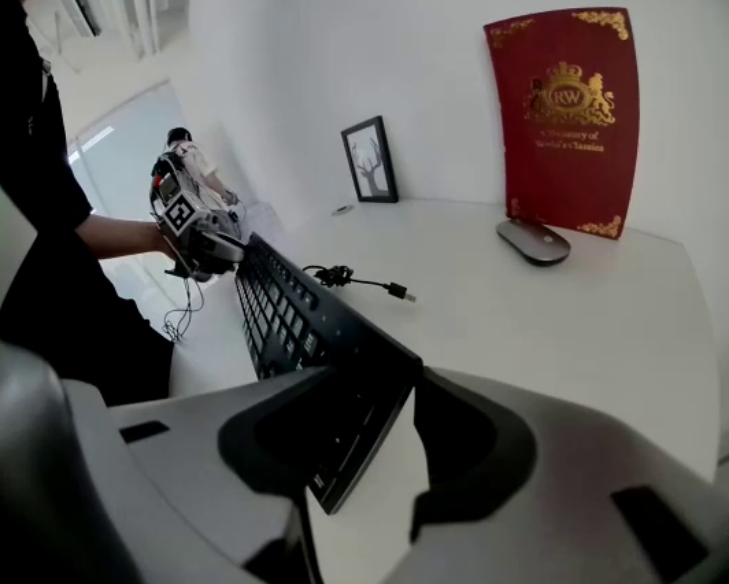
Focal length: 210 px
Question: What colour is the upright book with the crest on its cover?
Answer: Dark red with gold

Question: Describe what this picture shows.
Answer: A gripper and a person with a second hand-held device hold a black keyboard tilted over a table with a mouse, a cable, a framed tree picture and an upright book.

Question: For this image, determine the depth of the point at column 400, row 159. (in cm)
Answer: 40.4 cm

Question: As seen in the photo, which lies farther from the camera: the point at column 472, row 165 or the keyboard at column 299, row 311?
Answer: the point at column 472, row 165

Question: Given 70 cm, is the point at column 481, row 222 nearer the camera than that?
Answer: yes

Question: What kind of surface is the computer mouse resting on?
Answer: A white tabletop

